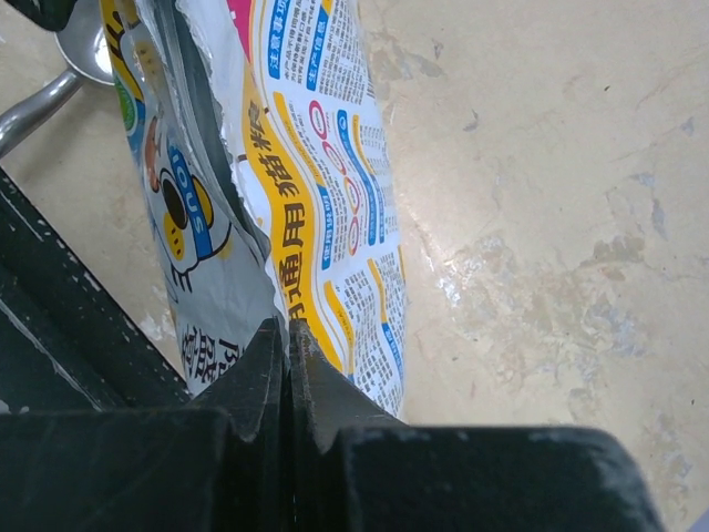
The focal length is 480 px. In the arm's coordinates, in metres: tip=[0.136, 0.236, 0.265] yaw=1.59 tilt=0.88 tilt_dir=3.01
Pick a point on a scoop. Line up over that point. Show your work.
Scoop: at (81, 41)
Where the gripper would land: (235, 319)
Gap right in the picture ≈ -0.115 m
Gap up in the picture ≈ 0.205 m
Picture right, in the arm's axes = (cos(yaw), sin(yaw)) = (cos(1.59), sin(1.59)) = (-0.019, 1.000)
Picture up, in the arm's axes = (-sin(yaw), cos(yaw)) = (-1.000, -0.019)
Move = gap right · picture right + gap up · picture up = -0.115 · (-0.019, 1.000) + 0.205 · (-1.000, -0.019) = (-0.203, -0.119) m
New position = tip + move = (0.136, 0.236) + (-0.203, -0.119) = (-0.067, 0.117) m
Length of the move = √((-0.203)² + (-0.119)²) = 0.235 m
Lined up to begin with (within 0.02 m)? 0.235 ≥ 0.02, so no
